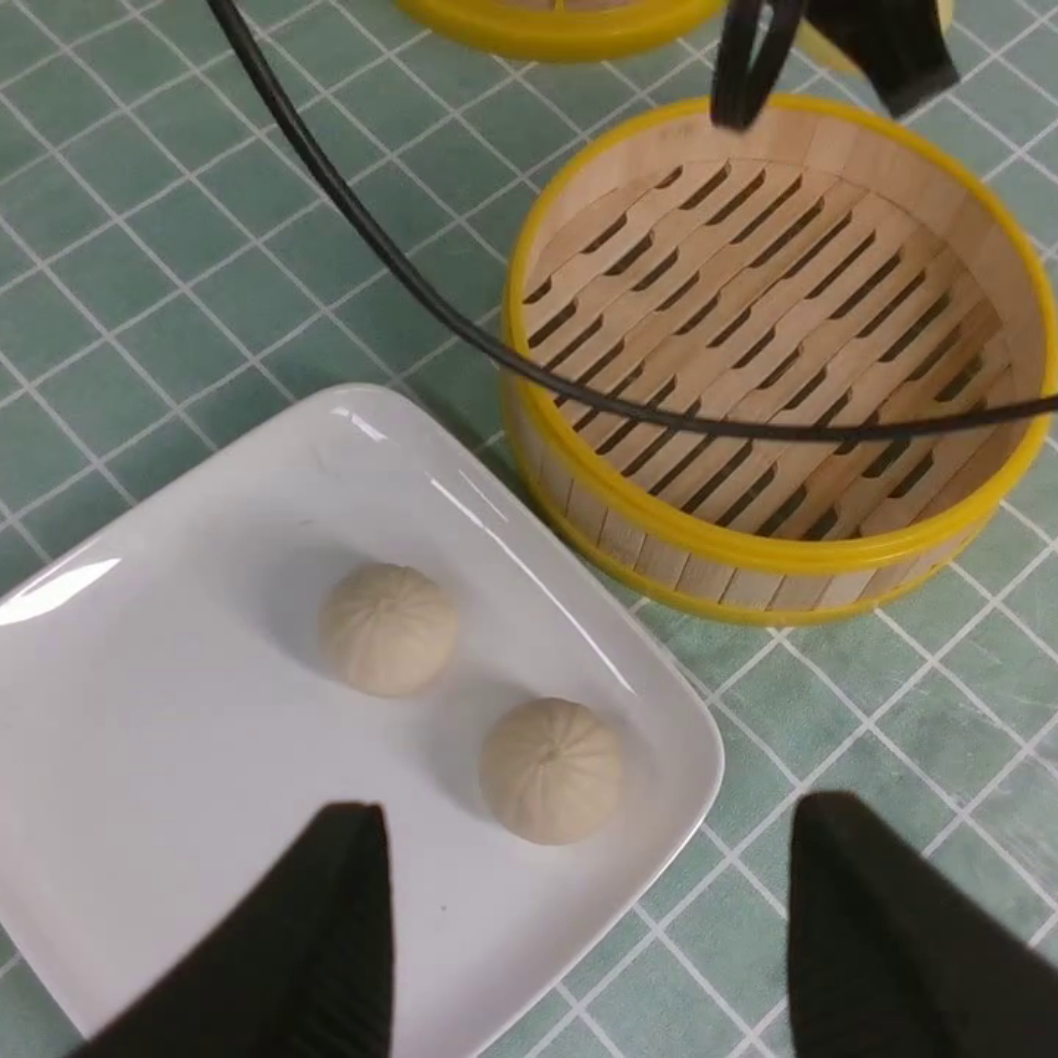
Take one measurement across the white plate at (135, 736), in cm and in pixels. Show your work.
True span ~ 24.6 cm
Opposite edges: (35, 969), (591, 577)
Apparent span = sqrt((591 - 35)**2 + (969 - 577)**2) = 680 px
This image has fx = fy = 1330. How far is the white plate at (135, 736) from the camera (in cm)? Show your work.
Distance = focal length * true span / apparent span = 1330 * 24.6 / 680 = 48.1 cm
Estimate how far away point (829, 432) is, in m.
0.542
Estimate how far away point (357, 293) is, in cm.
60.7
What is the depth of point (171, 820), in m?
0.494
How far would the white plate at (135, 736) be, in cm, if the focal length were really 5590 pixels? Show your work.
Distance = focal length * true span / apparent span = 5590 * 24.6 / 680 = 202.2 cm
